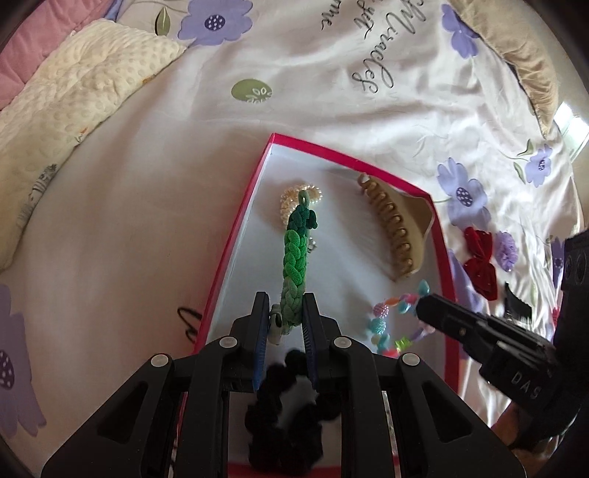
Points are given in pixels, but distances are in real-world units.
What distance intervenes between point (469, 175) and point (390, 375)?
467 mm

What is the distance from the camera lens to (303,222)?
135mm

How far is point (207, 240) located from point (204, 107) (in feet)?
0.63

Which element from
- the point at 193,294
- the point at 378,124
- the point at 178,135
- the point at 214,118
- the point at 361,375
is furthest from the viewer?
the point at 378,124

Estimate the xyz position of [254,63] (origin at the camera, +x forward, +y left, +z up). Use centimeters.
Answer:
(27.8, 4.8, 28.7)

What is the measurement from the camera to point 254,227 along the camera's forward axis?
0.615 feet

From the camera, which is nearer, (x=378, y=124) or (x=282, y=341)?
(x=282, y=341)

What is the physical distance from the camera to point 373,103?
30.3 centimetres

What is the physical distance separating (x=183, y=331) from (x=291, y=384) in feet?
0.25

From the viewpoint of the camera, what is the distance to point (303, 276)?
12.0 cm

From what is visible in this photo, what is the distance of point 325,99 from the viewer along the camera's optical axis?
0.935ft

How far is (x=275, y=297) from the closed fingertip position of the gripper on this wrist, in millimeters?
34

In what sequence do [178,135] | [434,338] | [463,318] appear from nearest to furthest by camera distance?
[463,318] → [434,338] → [178,135]

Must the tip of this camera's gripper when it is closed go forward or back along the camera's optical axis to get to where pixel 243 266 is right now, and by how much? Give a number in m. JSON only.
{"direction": "forward", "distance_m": 0.037}

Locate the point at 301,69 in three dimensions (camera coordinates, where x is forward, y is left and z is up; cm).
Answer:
(29.2, -2.8, 28.2)

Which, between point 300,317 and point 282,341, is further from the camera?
point 282,341

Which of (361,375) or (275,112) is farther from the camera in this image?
(275,112)

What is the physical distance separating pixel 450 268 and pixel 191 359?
238 mm

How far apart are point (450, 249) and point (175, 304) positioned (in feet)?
1.11

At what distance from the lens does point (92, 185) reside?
158 mm

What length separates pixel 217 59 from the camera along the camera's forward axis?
26.9 cm

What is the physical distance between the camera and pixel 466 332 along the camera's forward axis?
9.3cm

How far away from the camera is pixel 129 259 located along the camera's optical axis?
143 millimetres

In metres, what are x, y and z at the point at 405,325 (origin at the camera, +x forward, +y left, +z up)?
(0.175, -0.109, -0.075)

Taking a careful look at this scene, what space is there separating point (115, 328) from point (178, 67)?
0.36 meters

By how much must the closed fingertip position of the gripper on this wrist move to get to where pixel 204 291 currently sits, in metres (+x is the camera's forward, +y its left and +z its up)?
(0.019, 0.056, 0.000)

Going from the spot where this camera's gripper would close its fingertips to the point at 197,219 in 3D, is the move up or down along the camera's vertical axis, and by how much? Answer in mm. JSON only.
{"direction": "up", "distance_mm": 54}
